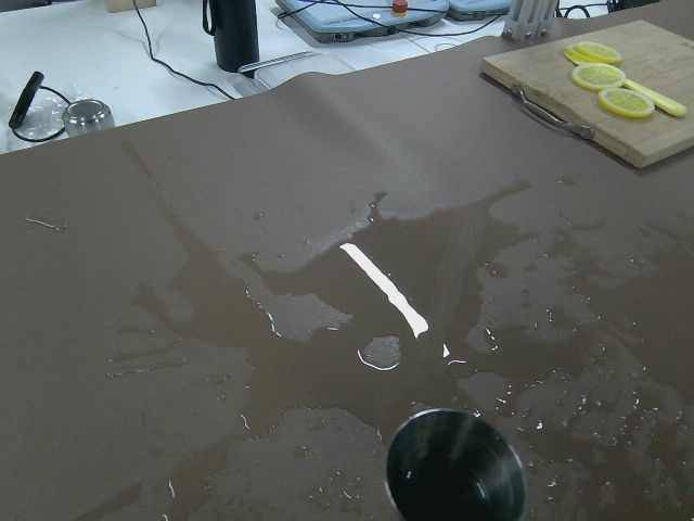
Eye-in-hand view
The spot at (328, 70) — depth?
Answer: About 76.8 cm from the camera.
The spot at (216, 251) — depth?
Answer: About 39.2 cm from the camera.
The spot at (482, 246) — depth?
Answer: About 41.2 cm from the camera.
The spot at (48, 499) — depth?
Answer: About 26.1 cm from the camera.
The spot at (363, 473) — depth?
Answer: About 28.0 cm from the camera.
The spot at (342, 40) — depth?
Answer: About 91.7 cm from the camera.
